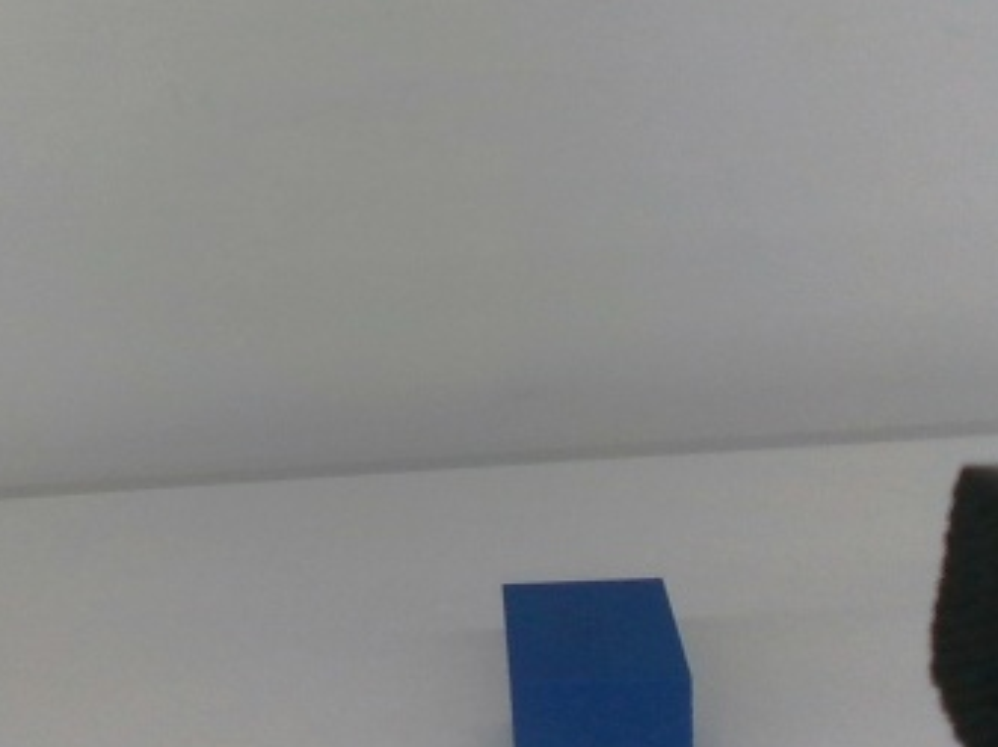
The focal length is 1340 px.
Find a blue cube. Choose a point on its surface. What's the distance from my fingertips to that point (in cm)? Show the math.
Where the fingertips would meet: at (402, 614), depth ≈ 11.9 cm
Blue cube: at (599, 662), depth ≈ 36.9 cm
Forward = object depth - fingertip depth = 36.9 - 11.9 = 25.0 cm
Right of the fingertips ≈ 6.3 cm
Down from the fingertips ≈ 7.8 cm
Total distance = sqrt(forward^2 + right^2 + down^2) = sqrt(25.0^2 + 6.3^2 + 7.8^2) = 26.9 cm
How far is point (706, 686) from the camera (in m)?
0.433
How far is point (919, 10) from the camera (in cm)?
56.5
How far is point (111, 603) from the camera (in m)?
0.507
